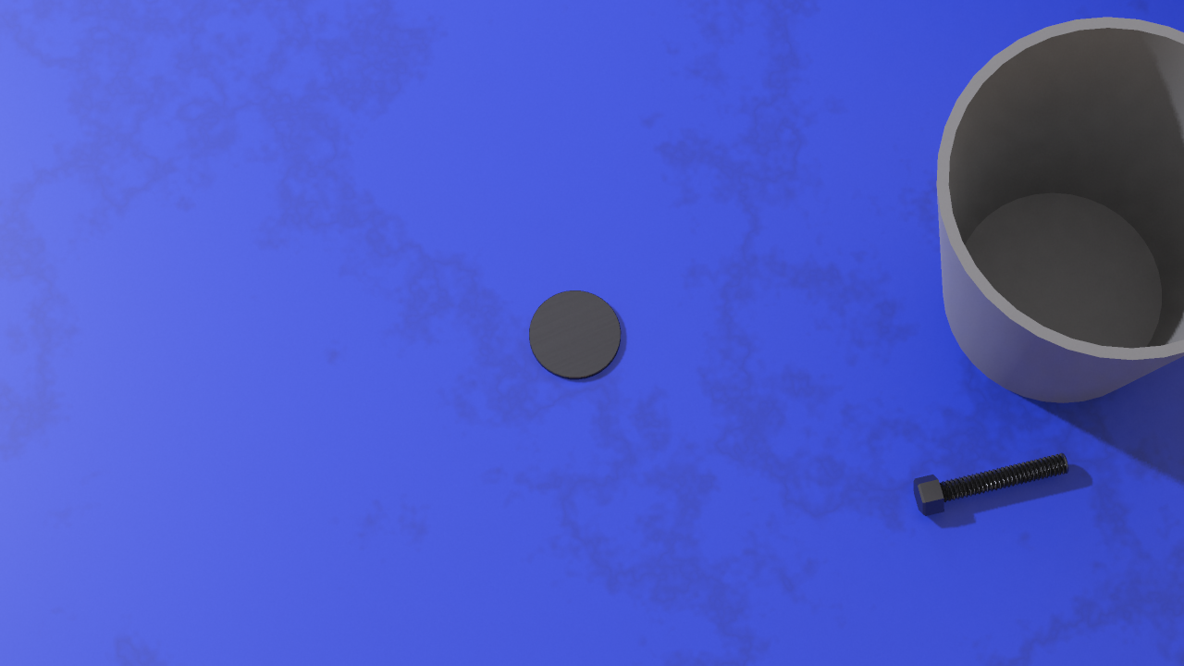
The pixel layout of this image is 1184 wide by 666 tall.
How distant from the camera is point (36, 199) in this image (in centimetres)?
70.4

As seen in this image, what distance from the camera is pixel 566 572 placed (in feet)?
2.206

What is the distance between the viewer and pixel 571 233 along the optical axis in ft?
2.303

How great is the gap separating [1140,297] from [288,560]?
0.246m

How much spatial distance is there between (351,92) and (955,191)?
0.179m

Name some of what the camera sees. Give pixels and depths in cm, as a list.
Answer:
- coin (574,335): 69.1 cm

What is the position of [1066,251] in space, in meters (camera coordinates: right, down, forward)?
(0.133, -0.023, 0.697)

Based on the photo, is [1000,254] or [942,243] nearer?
[942,243]

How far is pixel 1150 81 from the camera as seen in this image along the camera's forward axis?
25.43 inches

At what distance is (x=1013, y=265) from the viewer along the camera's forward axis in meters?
0.695

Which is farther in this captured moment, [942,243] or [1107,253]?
[1107,253]

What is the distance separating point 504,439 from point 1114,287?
17.5 centimetres

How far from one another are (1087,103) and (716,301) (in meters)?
0.116

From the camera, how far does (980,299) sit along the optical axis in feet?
2.020

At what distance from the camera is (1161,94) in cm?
64.8

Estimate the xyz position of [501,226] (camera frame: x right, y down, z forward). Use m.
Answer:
(-0.025, -0.030, 0.702)

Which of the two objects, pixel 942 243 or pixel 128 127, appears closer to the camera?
pixel 942 243

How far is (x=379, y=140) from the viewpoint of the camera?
2.329 feet
